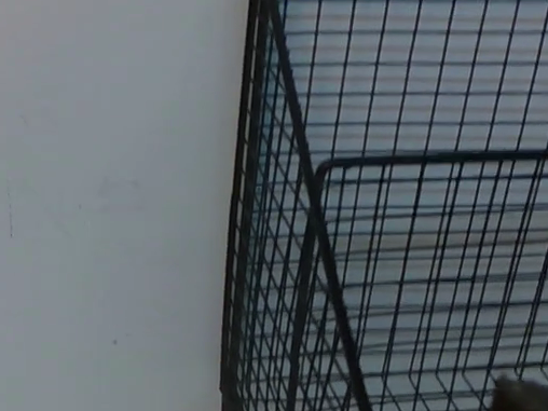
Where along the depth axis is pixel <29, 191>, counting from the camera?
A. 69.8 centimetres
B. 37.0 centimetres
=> B.
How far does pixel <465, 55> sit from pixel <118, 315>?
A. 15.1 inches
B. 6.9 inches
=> B.
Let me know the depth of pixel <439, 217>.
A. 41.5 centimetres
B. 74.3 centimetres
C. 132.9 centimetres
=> A.
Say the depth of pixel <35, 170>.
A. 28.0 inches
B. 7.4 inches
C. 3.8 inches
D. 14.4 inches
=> D.
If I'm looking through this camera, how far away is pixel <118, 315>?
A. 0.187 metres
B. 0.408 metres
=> B.
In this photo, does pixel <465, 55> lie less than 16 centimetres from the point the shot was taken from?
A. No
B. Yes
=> A.
